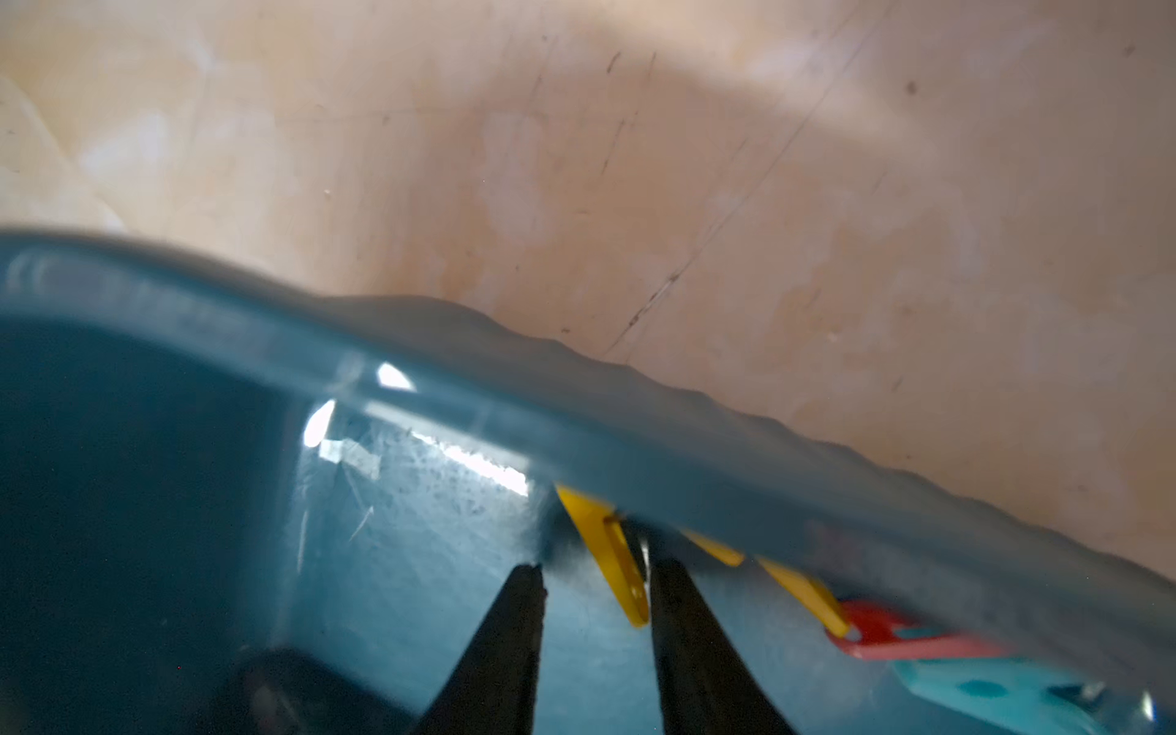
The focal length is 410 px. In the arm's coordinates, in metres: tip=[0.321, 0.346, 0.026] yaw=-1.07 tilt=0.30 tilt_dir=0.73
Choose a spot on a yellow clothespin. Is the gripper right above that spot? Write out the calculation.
Yellow clothespin: pixel (611, 553)
Spot straight below the gripper: (594, 571)
Offset right in the picture ≈ 0.004 m
Offset up in the picture ≈ 0.013 m
Picture right, in the arm's axes = (cos(yaw), sin(yaw)) = (cos(-1.07), sin(-1.07)) = (0.480, -0.877)
Picture up, in the arm's axes = (-sin(yaw), cos(yaw)) = (0.877, 0.480)
Move = offset right × picture right + offset up × picture up = 0.004 × (0.480, -0.877) + 0.013 × (0.877, 0.480) = (0.013, 0.003) m
Goal = tip + move = (0.321, 0.346) + (0.013, 0.003) = (0.334, 0.349) m
Distance to move = √(0.013² + 0.003²) = 0.013 m
Lined up (within 0.02 m)? 0.013 < 0.02, so yes
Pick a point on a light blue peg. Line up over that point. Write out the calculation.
Light blue peg: pixel (980, 688)
Spot straight below the gripper: (594, 571)
Offset right in the picture ≈ 0.085 m
Offset up in the picture ≈ -0.015 m
Picture right, in the arm's axes = (cos(yaw), sin(yaw)) = (cos(-1.07), sin(-1.07)) = (0.480, -0.877)
Picture up, in the arm's axes = (-sin(yaw), cos(yaw)) = (0.877, 0.480)
Move = offset right × picture right + offset up × picture up = 0.085 × (0.480, -0.877) + (-0.015) × (0.877, 0.480) = (0.028, -0.082) m
Goal = tip + move = (0.321, 0.346) + (0.028, -0.082) = (0.349, 0.264) m
Distance to move = √(0.028² + (-0.082)²) = 0.087 m
Lined up already (within 0.02 m)? 0.087 ≥ 0.02, so no
